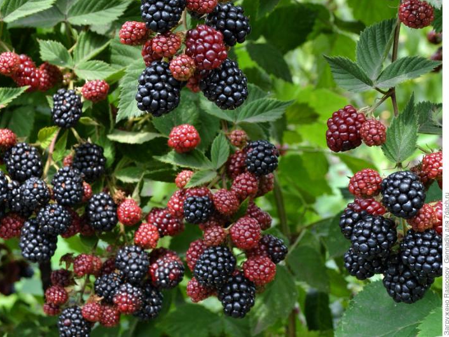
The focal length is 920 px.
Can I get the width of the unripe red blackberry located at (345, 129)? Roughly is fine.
17 mm
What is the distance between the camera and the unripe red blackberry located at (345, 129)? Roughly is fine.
437 mm
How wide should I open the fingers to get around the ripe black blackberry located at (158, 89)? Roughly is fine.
19 mm
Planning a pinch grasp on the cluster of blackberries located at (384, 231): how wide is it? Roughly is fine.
44 mm
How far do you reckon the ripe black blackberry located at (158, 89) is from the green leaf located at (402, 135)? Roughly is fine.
115 mm
